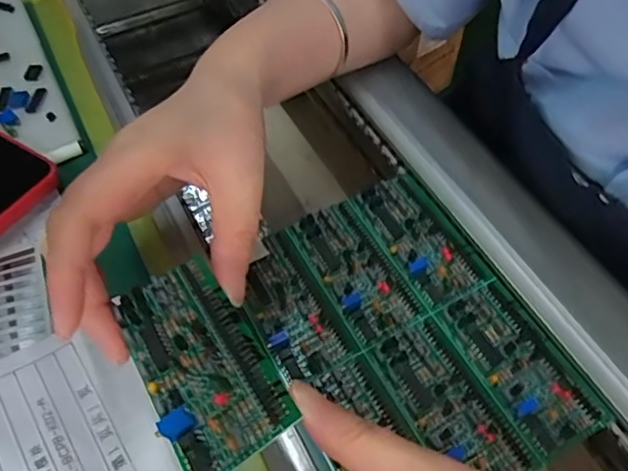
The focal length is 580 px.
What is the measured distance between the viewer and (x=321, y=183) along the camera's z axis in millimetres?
475

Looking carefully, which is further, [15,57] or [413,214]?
[15,57]

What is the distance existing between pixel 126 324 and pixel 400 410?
0.128 m

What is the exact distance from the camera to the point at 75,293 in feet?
0.637

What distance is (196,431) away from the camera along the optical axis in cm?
19.7

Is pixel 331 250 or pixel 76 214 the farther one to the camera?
pixel 331 250

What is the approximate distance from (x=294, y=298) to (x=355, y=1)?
17.7 cm

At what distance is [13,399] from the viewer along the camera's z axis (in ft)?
0.845

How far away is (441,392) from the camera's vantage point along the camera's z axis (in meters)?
0.271

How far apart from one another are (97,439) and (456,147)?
0.243 metres

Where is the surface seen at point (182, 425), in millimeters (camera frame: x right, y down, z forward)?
(-43, 63, 194)

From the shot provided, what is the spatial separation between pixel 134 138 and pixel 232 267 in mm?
62

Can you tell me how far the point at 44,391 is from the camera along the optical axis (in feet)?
0.861

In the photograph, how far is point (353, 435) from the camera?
7.36 inches

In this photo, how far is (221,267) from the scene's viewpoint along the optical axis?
0.227 metres

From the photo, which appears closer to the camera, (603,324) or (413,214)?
(603,324)

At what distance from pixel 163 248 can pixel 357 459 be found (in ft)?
0.535

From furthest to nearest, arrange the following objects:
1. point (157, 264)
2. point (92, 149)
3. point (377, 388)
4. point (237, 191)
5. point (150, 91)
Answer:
1. point (150, 91)
2. point (92, 149)
3. point (157, 264)
4. point (377, 388)
5. point (237, 191)

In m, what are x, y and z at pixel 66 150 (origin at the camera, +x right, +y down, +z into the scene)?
(-0.143, -0.049, 0.334)

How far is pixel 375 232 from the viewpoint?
32.0cm

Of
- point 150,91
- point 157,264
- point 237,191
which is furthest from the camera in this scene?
point 150,91

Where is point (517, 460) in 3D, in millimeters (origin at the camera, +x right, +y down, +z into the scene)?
(88, 97, 253)

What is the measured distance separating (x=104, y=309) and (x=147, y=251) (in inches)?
3.13
